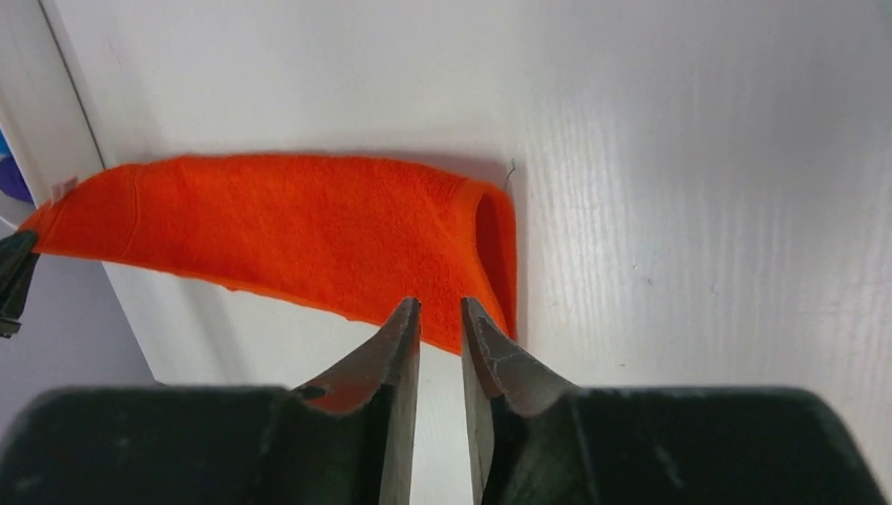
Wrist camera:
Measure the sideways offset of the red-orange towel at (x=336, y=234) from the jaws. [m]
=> left 0.074m
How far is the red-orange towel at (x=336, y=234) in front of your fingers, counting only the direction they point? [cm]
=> 13.0cm
